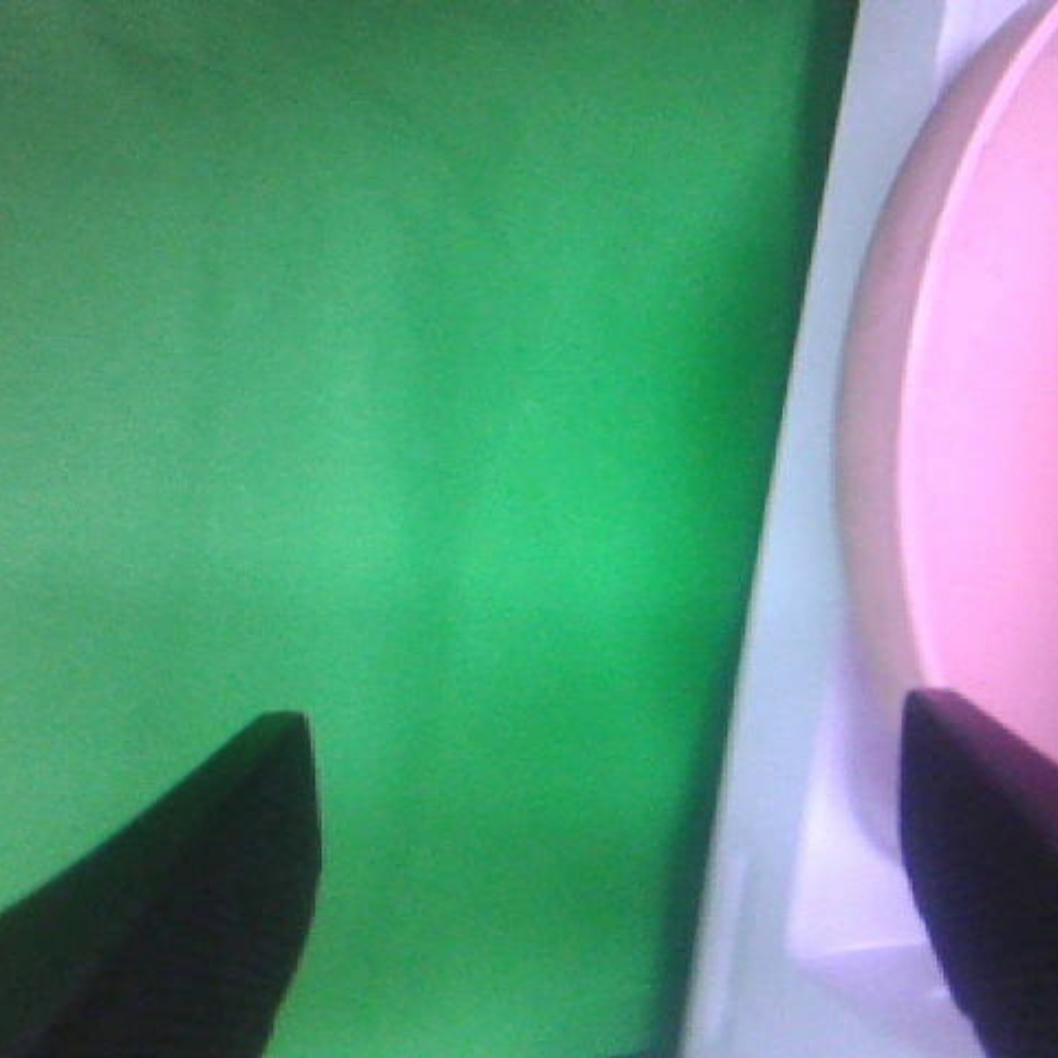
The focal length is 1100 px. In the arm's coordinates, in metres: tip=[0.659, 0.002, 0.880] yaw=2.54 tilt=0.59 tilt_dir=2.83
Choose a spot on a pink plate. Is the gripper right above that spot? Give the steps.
Pink plate: at (962, 373)
Going straight down, the gripper lands at: (278, 587)
Error right in the image ≈ 0.118 m
Error up in the image ≈ 0.041 m
Image right, in the arm's axes = (cos(yaw), sin(yaw)) = (cos(2.54), sin(2.54)) = (-0.824, 0.566)
Image up, in the arm's axes = (-sin(yaw), cos(yaw)) = (-0.566, -0.824)
Move = error right × image right + error up × image up = 0.118 × (-0.824, 0.566) + 0.041 × (-0.566, -0.824) = (-0.120, 0.033) m
Goal = tip + move = (0.659, 0.002) + (-0.120, 0.033) = (0.539, 0.035) m
Distance to move = √((-0.120)² + 0.033²) = 0.124 m
Lined up (within 0.02 m)? 0.124 ≥ 0.02, so no
